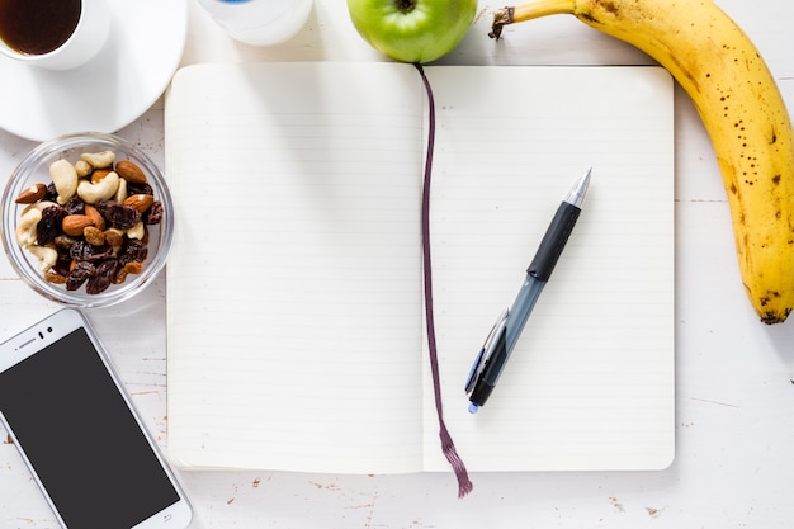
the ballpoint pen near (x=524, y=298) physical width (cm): 1.0
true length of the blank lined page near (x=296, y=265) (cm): 21.2
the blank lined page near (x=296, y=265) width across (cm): 13.0
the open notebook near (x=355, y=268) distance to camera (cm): 62.1
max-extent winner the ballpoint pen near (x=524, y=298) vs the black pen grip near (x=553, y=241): ballpoint pen
